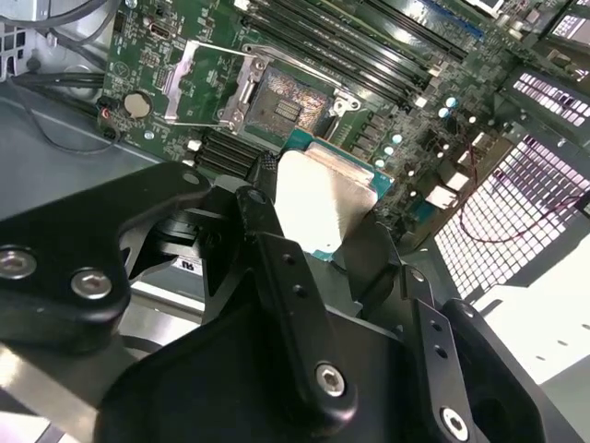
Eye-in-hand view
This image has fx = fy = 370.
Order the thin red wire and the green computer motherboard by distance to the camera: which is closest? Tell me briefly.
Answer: The closer one is the thin red wire.
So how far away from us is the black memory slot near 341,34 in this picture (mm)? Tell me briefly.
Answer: About 266 millimeters.
